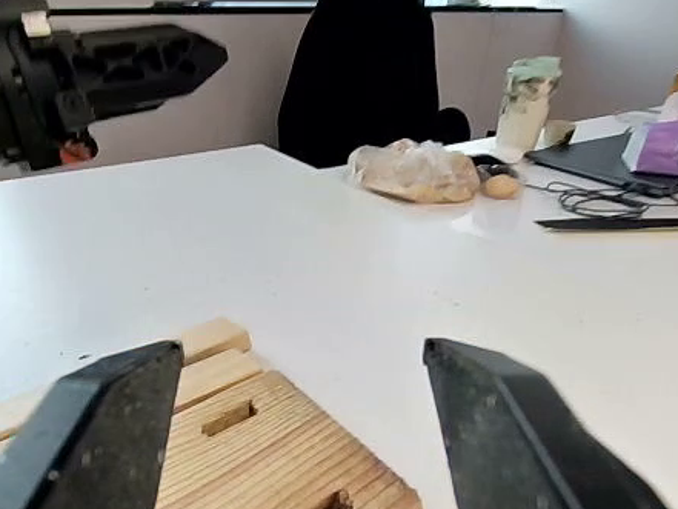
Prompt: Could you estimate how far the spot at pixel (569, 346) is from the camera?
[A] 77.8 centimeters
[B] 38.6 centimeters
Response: B

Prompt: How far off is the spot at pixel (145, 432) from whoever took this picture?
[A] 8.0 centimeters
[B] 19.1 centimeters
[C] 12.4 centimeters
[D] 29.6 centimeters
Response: A

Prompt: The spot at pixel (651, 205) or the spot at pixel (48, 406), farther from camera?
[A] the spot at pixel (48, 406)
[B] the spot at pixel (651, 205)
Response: B

